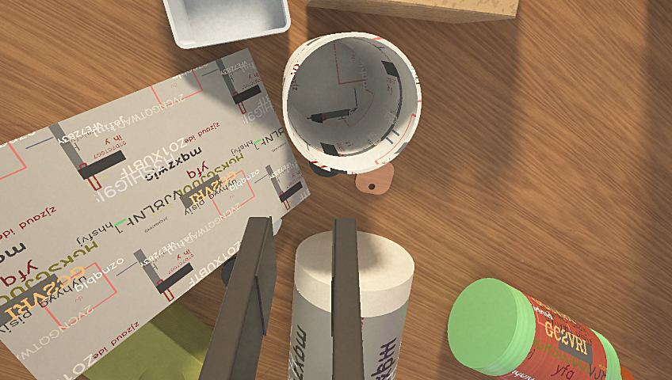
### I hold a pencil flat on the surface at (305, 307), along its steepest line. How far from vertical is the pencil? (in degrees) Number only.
33

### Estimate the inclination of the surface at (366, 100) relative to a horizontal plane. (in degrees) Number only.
88

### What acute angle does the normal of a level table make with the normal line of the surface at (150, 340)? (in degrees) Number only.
0

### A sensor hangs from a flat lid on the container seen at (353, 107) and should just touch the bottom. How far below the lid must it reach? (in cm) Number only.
8.1

